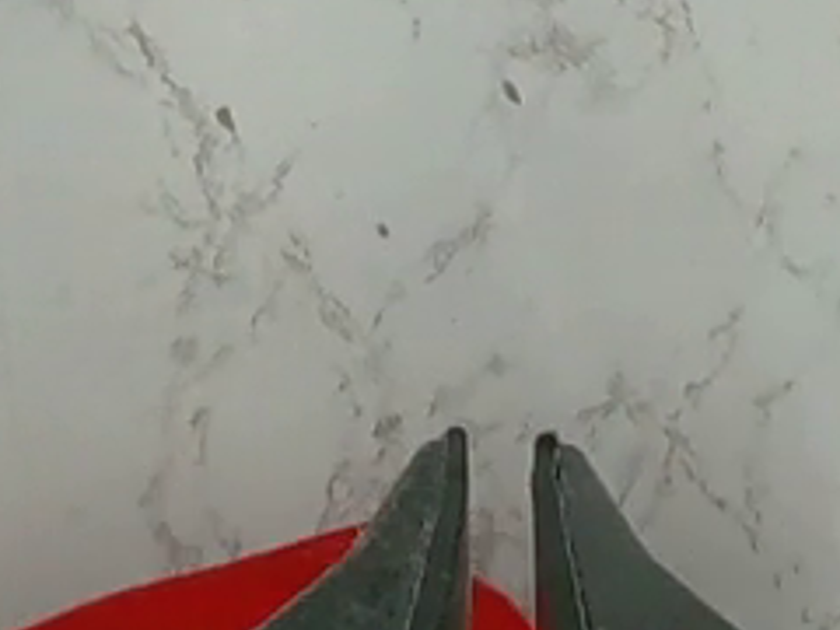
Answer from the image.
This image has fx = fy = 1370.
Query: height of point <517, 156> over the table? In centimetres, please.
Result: 0.0
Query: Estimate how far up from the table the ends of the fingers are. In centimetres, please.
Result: 36.9
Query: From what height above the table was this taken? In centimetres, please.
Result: 51.4
